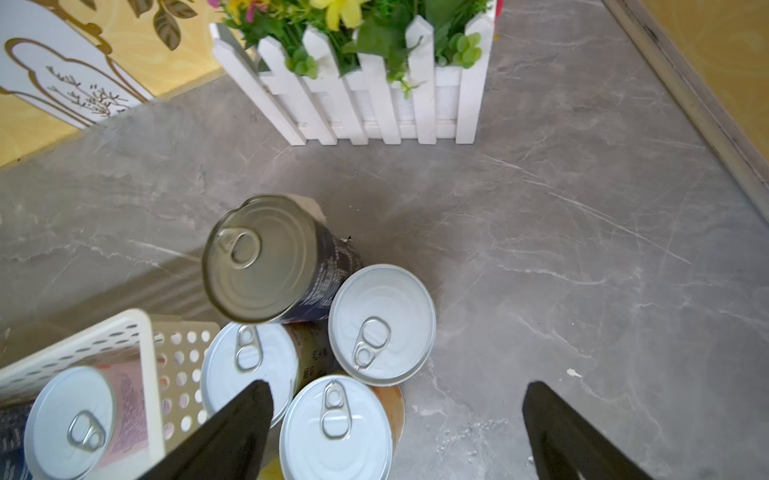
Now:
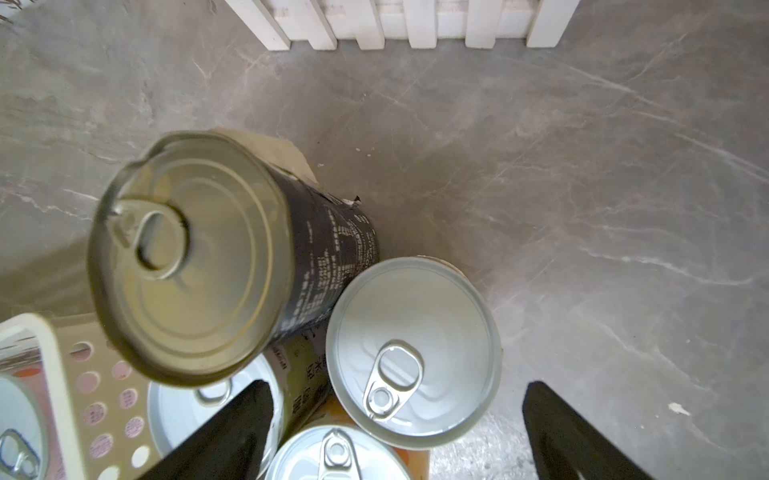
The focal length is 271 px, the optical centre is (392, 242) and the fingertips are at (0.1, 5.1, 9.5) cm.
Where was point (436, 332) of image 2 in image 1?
[398, 310]
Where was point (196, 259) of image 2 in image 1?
[264, 257]
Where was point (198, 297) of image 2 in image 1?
[262, 277]
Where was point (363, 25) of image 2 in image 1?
[354, 132]
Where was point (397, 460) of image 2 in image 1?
[374, 398]
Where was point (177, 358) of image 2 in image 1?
[246, 311]
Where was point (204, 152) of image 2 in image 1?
[272, 203]
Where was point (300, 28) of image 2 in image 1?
[314, 133]
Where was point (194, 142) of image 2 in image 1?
[266, 198]
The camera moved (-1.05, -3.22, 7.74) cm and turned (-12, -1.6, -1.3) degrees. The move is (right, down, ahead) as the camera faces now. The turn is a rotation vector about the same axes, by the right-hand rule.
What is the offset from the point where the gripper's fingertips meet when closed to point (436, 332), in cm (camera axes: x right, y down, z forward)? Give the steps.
In image 1: (398, 310)
Lens distortion: small
With the camera's turn undone = (398, 310) rotated by (12, 1.6, 1.3) degrees = (404, 252)
Parallax in y = 252 - 332 = -80 px
Pixels from centre = 252 - 242 = 10 px
Depth = (focal length × move down - pixels from centre × move ahead) / parallax = (271 × (-3.22) - 10 × 7.74) / (-80) = (-872.62 - 77.4) / (-80) = -950.02 / (-80) = 11.9 cm
Right of the camera ≈ 1.9 cm
Down from the camera ≈ 3.7 cm
Offset = (right, down, depth) - fingertips = (1.9, 3.7, 11.9) - (0.1, 5.1, 9.5) = (1.8, -1.4, 2.4) cm
Is that point where the fingertips would close? no
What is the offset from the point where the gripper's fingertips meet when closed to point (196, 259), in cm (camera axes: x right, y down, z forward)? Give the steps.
In image 1: (264, 257)
Lens distortion: small
With the camera's turn undone = (264, 257) rotated by (12, 1.6, 1.3) degrees = (272, 197)
Parallax in x = 272 - 196 = 76 px
Pixels from centre = 272 - 392 = -120 px
Depth = (focal length × move right - pixels from centre × move ahead) / parallax = (271 × (-1.05) - (-120) × 7.74) / 76 = (-284.55 - (-928.8)) / 76 = 644.25 / 76 = 8.5 cm
Right of the camera = (x - centre x) × depth / focal length = (196 - 392) × 8.5 / 271 = -6.1 cm
Down from the camera = (y - centre y) × depth / focal length = (259 - 242) × 8.5 / 271 = 0.5 cm
Offset = (right, down, depth) - fingertips = (-6.1, 0.5, 8.5) - (0.1, 5.1, 9.5) = (-6.2, -4.6, -1.0) cm
Is that point where the fingertips would close? no
